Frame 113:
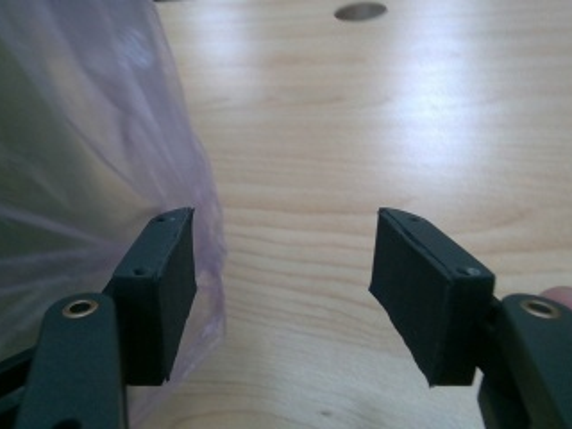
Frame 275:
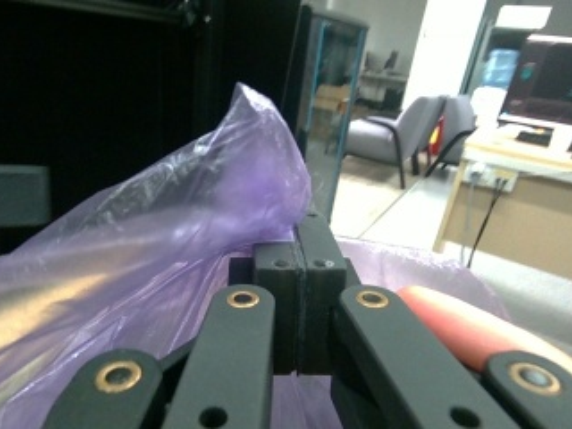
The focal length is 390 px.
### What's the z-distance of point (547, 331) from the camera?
Around 173.9 centimetres.

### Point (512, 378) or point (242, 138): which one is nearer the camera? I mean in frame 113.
That's point (512, 378).

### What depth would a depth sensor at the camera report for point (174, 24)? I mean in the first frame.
Estimated at 43.3 centimetres.

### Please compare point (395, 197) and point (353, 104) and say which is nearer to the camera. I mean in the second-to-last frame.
Should be point (395, 197).

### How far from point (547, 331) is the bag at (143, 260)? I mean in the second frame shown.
They're about 204.2 centimetres apart.

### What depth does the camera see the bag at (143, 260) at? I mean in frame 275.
12.2 centimetres.

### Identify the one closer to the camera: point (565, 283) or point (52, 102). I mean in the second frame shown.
Going with point (52, 102).

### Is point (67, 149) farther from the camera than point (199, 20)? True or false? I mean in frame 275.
False.

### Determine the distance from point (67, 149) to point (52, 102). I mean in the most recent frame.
About 15.1 centimetres apart.

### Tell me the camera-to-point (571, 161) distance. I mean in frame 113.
Roughly 20.8 centimetres from the viewpoint.

